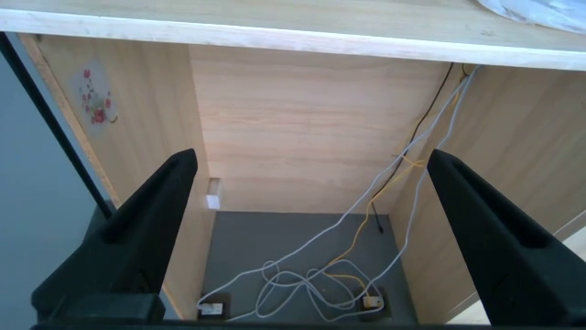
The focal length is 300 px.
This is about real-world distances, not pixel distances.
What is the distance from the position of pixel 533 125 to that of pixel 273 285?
0.887 m

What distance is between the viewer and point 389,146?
3.456ft

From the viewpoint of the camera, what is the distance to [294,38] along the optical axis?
0.264 meters

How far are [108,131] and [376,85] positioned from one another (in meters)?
0.697

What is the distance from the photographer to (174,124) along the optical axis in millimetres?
697

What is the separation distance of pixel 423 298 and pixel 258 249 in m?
0.599

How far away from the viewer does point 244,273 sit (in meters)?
1.133

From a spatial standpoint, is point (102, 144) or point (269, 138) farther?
point (269, 138)

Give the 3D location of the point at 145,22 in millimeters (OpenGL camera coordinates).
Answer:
(-123, 125, -252)

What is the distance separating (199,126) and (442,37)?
0.775 m

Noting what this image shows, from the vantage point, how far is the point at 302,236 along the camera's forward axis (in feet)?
4.068

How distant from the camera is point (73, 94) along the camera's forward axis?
340mm

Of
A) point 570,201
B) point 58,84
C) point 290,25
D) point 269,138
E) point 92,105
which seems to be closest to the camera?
point 290,25

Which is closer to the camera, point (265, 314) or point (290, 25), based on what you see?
point (290, 25)

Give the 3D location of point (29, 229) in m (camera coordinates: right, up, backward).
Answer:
(-0.815, -0.162, -0.960)

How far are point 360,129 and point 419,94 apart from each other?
19.9cm

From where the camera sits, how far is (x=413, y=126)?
998 mm

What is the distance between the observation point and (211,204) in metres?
1.092

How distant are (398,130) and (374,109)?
12.4cm

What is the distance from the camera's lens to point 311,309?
107.8 centimetres

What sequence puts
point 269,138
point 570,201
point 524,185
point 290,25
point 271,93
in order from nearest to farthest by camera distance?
point 290,25 → point 570,201 → point 524,185 → point 271,93 → point 269,138

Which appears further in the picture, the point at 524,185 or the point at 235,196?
the point at 235,196

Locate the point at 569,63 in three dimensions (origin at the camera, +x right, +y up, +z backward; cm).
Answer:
(25.3, 10.5, -29.4)
